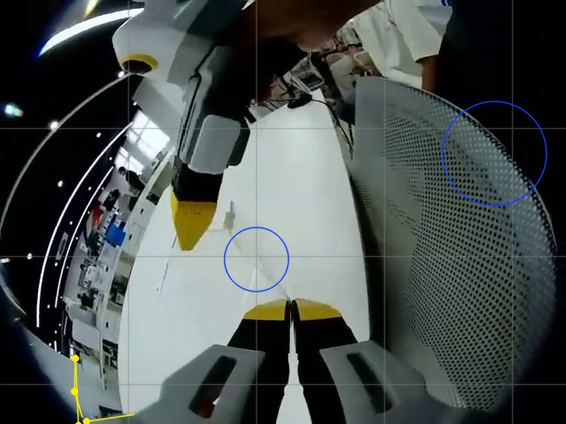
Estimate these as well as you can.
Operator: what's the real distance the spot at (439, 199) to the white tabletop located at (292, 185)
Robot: 28.2 cm
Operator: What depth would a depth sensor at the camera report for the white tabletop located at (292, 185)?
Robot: 36.9 cm
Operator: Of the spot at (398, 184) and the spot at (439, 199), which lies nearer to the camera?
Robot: The spot at (439, 199)
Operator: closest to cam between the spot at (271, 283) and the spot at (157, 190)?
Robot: The spot at (271, 283)
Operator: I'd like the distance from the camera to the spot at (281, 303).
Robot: 10.2 cm
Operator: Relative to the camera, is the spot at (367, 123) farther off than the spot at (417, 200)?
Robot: Yep
